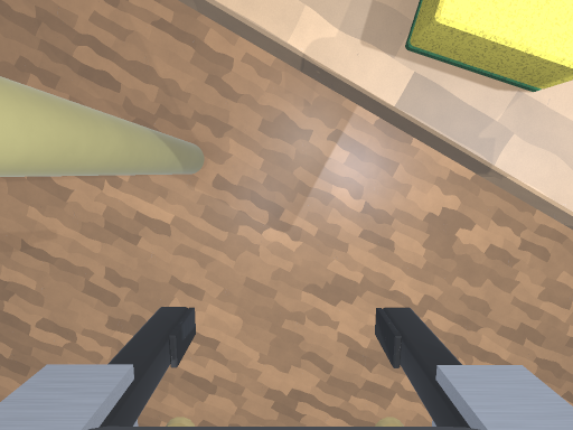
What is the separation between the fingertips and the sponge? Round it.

18 cm, roughly.

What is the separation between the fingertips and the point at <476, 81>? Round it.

20 cm, roughly.

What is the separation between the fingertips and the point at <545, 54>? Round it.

20 cm, roughly.

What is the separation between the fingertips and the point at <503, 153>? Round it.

20 cm, roughly.

